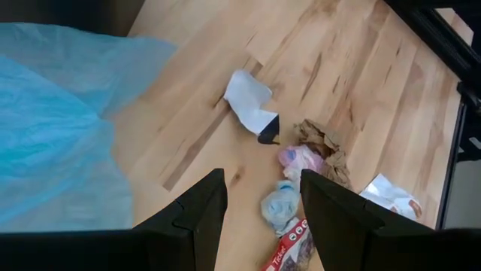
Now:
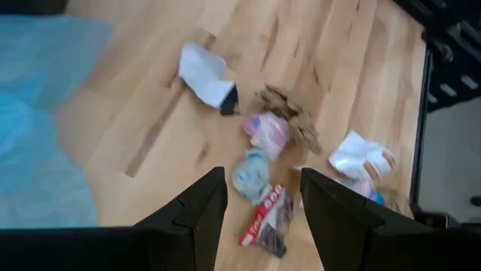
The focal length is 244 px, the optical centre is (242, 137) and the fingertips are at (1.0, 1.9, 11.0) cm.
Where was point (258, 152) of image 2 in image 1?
[290, 184]
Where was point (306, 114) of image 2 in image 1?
[341, 154]
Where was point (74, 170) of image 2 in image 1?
[118, 177]
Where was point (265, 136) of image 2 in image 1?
[298, 169]
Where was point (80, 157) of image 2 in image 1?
[124, 165]
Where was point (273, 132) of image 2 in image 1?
[308, 167]
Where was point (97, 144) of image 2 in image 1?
[141, 154]
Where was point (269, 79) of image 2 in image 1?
[307, 113]
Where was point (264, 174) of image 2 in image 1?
[295, 207]
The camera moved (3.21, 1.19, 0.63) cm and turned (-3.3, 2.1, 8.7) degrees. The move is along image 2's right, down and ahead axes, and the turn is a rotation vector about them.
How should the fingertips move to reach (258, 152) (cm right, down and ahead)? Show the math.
In image 1: (290, 184)
Lens distortion: small
Corrected for the turn = (290, 184) rotated by (3.3, -2.1, -8.7) degrees = (286, 162)
Parallax in x = 286 - 258 = 28 px
Pixels from centre = 286 - 242 = 44 px
Depth = (focal length · move right - pixels from centre · move ahead) / parallax = (244 · 3.21 - 44 · 0.63) / 28 = (783.24 - 27.72) / 28 = 755.52 / 28 = 27.0 cm
Right of the camera = (x - centre x) · depth / focal length = (258 - 242) · 27.0 / 244 = 1.8 cm
Down from the camera = (y - centre y) · depth / focal length = (152 - 137) · 27.0 / 244 = 1.7 cm
From the fingertips = (right, down, depth) - fingertips = (1.8, 1.7, 27.0) - (1.0, 1.9, 11.0) = (0.8, -0.2, 16.0) cm
Would the fingertips close on that exact spot? no
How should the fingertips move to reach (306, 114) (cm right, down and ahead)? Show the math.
In image 1: (341, 154)
Lens distortion: small
Corrected for the turn = (341, 154) rotated by (3.3, -2.1, -8.7) degrees = (331, 126)
Parallax in x = 331 - 306 = 25 px
Pixels from centre = 331 - 242 = 89 px
Depth = (focal length · move right - pixels from centre · move ahead) / parallax = (244 · 3.21 - 89 · 0.63) / 25 = (783.24 - 56.07) / 25 = 727.17 / 25 = 29.1 cm
Right of the camera = (x - centre x) · depth / focal length = (306 - 242) · 29.1 / 244 = 7.6 cm
Down from the camera = (y - centre y) · depth / focal length = (114 - 137) · 29.1 / 244 = -2.7 cm
From the fingertips = (right, down, depth) - fingertips = (7.6, -2.7, 29.1) - (1.0, 1.9, 11.0) = (6.6, -4.6, 18.1) cm
Would the fingertips close on that exact spot? no
